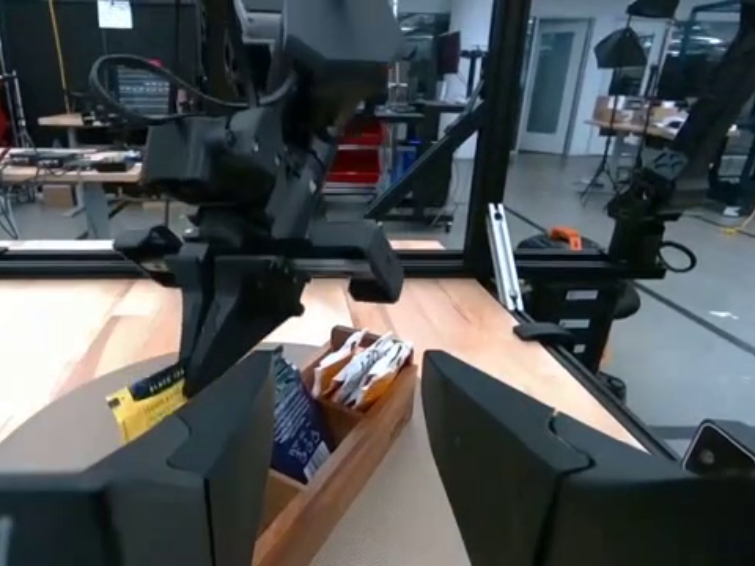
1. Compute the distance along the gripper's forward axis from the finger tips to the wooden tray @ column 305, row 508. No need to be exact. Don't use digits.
four inches
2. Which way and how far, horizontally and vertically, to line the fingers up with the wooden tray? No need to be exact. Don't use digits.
zero inches to the left and six inches down
